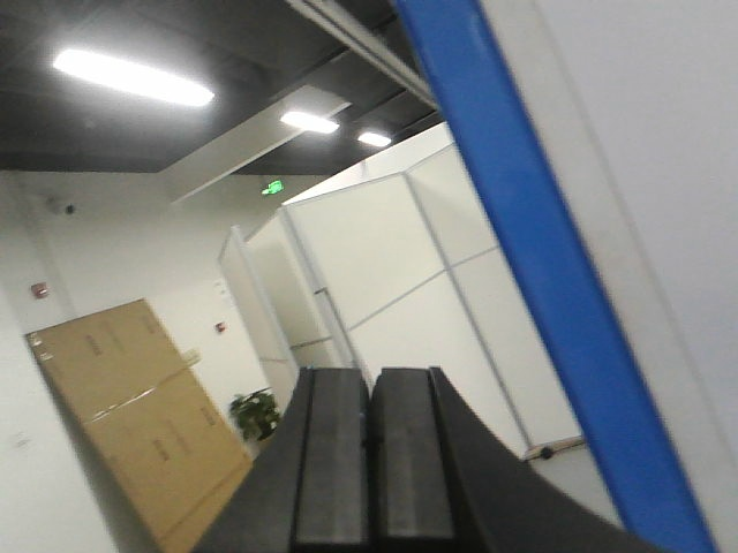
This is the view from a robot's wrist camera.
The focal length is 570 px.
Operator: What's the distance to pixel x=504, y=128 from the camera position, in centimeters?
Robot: 41 cm
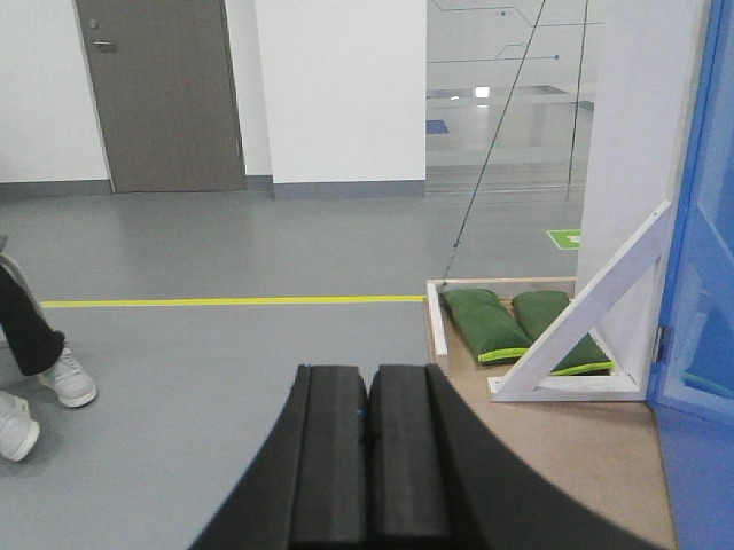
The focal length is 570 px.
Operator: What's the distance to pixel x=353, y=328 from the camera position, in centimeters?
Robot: 205 cm
